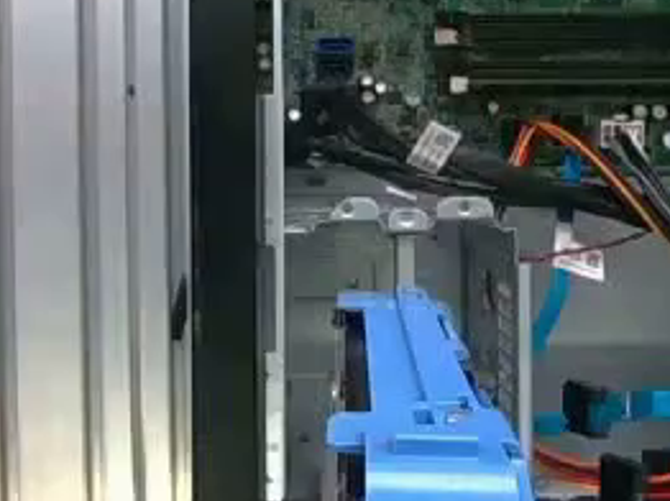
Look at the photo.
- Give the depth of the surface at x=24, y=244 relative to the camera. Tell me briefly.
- Roughly 18.8 inches from the viewpoint.
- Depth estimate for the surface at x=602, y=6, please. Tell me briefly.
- I'd say 17.8 inches.
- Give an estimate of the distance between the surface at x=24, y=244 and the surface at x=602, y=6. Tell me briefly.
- 11.4 inches or so.
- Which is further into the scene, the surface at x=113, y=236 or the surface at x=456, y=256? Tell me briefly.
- The more distant is the surface at x=113, y=236.
